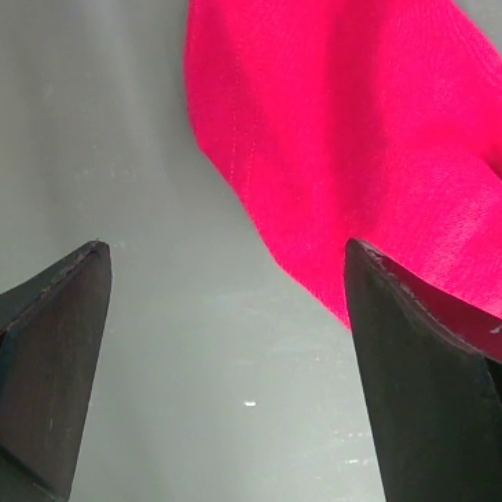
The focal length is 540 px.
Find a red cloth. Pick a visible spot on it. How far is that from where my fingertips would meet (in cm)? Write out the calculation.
Where the fingertips would meet: pixel (225, 254), depth ≈ 14.9 cm
Red cloth: pixel (354, 105), depth ≈ 16.3 cm
Ahead = object depth - fingertip depth = 16.3 - 14.9 = 1.4 cm
Right of the fingertips ≈ 3.9 cm
Down from the fingertips ≈ -4.3 cm
Straight-line distance = sqrt(ahead^2 + right^2 + down^2) = sqrt(1.4^2 + 3.9^2 + (-4.3)^2) = 6.0 cm
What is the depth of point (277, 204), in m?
0.178
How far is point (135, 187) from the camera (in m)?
0.188
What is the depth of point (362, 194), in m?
0.166
